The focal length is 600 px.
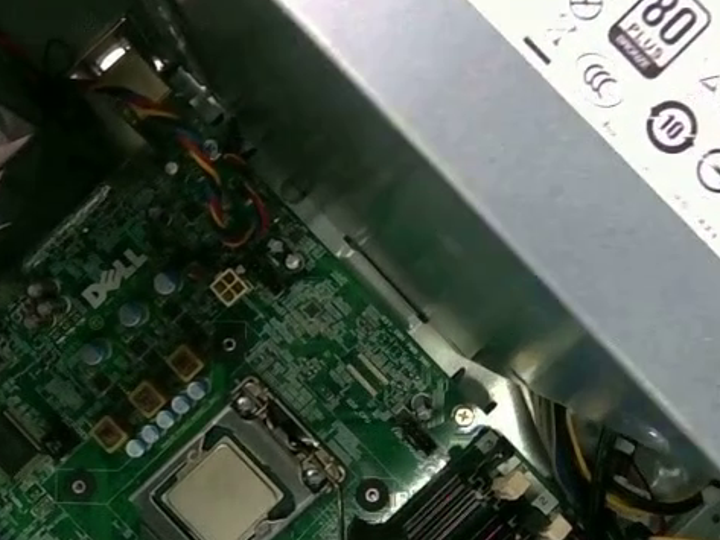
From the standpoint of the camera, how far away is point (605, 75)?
8.1cm

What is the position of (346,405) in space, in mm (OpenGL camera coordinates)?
(-5, -49, -219)

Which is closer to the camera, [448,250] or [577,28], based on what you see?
[577,28]

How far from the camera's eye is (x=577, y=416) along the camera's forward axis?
225 mm

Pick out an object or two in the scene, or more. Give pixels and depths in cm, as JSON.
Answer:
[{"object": "CPU socket", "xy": [235, 476], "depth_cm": 20.8}, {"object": "grey power supply", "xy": [515, 108], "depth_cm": 8.0}]

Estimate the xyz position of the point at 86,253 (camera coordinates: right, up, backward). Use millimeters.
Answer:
(-100, 6, -212)

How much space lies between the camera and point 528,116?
0.080 m

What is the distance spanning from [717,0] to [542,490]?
0.181 metres

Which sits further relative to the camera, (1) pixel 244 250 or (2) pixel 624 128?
(1) pixel 244 250

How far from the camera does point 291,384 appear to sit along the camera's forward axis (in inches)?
8.56

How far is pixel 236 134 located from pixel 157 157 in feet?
0.097

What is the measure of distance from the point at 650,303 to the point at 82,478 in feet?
0.664

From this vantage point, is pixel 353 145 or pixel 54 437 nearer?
pixel 353 145

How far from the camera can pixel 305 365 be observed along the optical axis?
0.715 feet

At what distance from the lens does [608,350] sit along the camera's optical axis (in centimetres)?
8.0

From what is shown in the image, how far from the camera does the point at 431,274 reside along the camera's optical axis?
14.7 cm

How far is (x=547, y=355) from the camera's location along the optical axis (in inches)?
4.41

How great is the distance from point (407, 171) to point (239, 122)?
0.139 metres
